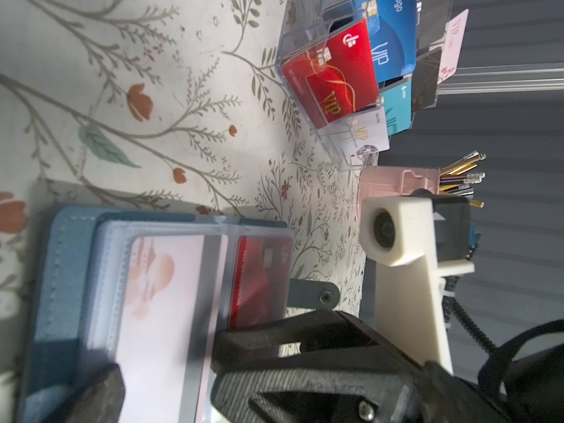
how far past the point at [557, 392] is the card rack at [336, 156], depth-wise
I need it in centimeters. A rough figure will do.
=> 19 centimeters farther.
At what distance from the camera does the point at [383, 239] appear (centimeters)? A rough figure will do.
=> The point at [383, 239] sits about 16 centimeters away.
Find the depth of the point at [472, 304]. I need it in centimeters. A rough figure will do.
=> I'd estimate 63 centimeters.
